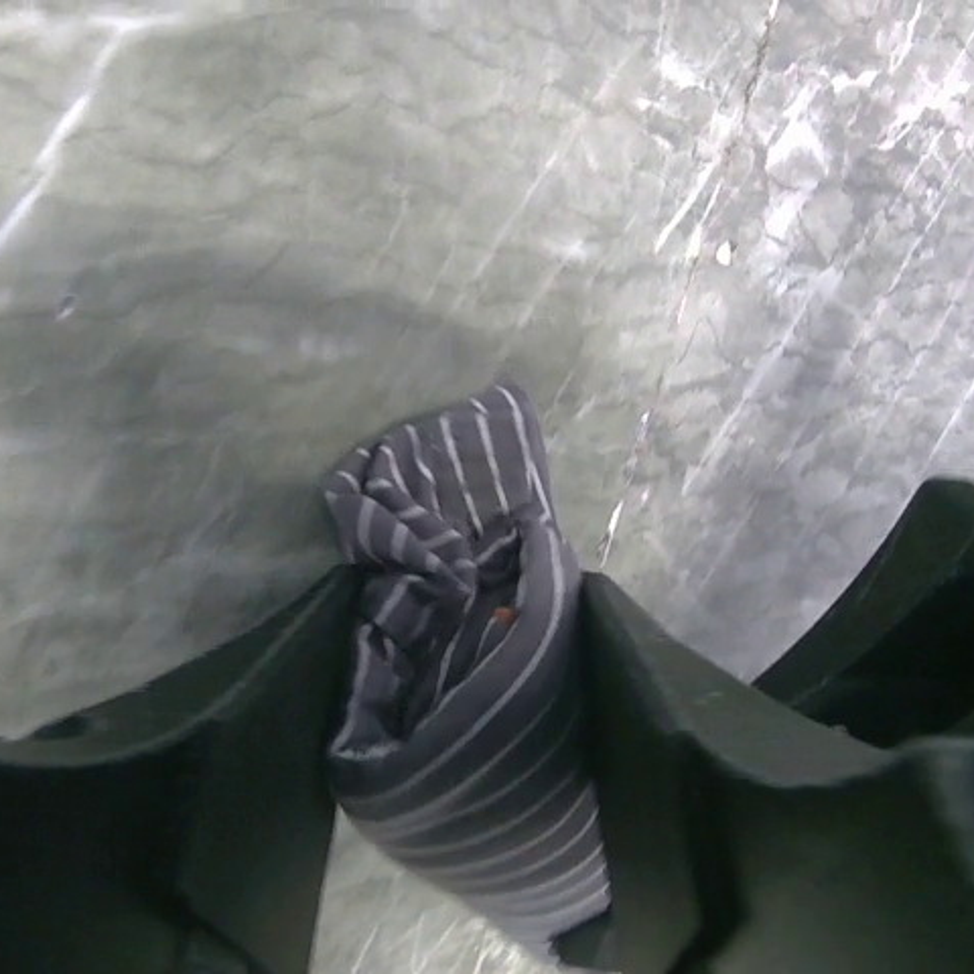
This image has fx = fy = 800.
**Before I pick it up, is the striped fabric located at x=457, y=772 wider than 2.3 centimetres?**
Yes

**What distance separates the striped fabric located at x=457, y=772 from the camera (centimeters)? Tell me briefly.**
Looks like 11.9 centimetres.

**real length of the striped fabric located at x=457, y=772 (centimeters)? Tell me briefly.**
Roughly 9.0 centimetres.

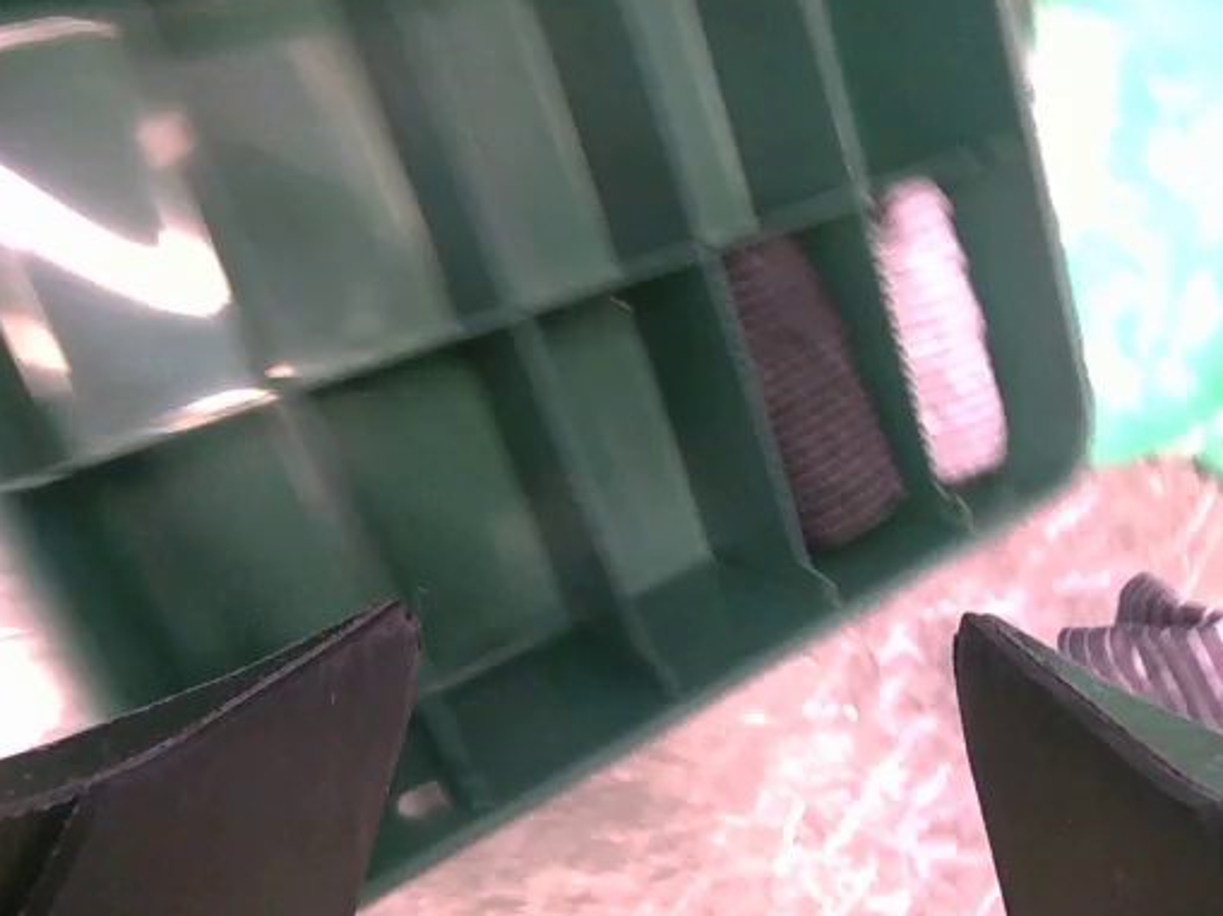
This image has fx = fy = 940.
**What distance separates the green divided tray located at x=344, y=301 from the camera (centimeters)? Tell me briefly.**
Looks like 28.5 centimetres.

